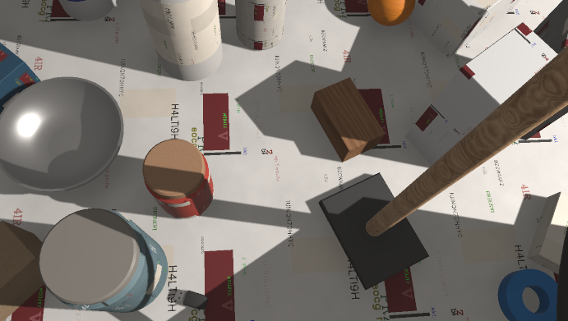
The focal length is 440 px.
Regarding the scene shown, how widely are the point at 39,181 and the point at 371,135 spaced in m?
0.400

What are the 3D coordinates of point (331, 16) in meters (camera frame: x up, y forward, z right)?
(0.213, 0.654, 0.070)

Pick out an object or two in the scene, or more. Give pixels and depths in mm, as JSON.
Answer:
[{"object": "box", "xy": [479, 90], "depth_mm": 432}, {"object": "can", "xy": [260, 5], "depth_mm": 533}]

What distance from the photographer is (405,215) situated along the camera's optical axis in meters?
0.426

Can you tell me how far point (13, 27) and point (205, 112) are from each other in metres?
0.297

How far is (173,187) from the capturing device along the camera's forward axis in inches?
17.55

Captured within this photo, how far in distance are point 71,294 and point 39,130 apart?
0.273 meters

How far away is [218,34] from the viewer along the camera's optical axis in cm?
55.7

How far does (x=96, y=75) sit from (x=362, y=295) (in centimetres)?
44.7

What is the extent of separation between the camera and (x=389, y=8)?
0.606 metres

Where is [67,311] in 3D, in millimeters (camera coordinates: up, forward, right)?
(-169, 489, -241)

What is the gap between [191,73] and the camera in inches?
22.93

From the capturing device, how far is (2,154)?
509 millimetres

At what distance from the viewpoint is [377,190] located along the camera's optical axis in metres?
0.548

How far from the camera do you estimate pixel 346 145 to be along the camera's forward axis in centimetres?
53.7
